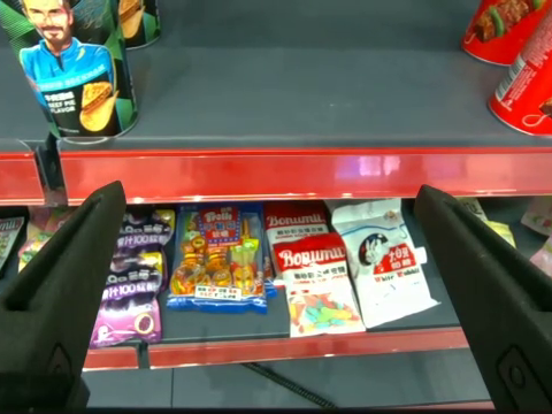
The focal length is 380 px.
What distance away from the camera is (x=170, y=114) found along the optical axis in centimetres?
28.9

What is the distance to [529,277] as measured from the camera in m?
0.087

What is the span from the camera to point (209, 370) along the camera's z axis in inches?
36.27

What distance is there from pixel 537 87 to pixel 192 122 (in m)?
0.262

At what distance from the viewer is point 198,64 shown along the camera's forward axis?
13.46 inches

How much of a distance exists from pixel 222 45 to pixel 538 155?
0.291 metres

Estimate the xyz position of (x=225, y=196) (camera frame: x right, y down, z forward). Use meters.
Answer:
(-0.038, -0.008, 0.283)

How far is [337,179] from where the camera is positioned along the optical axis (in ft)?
0.965

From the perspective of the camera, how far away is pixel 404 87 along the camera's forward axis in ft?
1.136

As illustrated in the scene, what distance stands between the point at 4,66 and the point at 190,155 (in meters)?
0.202

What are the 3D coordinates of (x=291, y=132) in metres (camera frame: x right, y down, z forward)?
(0.011, -0.056, 0.288)

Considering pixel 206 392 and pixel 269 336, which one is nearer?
pixel 269 336

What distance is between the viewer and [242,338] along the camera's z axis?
591mm

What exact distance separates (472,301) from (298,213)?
64.9cm

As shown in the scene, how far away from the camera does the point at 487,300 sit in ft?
0.298

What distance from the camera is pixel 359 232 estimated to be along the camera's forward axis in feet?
2.265

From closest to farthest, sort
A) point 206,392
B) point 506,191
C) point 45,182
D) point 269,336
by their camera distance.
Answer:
1. point 45,182
2. point 506,191
3. point 269,336
4. point 206,392

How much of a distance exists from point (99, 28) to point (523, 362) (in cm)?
24.6

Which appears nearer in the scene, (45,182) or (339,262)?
(45,182)

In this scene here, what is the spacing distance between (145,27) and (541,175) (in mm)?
365

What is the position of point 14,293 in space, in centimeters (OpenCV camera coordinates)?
(-5.6, 1.9, 7.5)

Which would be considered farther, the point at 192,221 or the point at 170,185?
the point at 192,221

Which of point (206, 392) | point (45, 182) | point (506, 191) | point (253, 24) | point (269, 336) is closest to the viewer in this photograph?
point (45, 182)
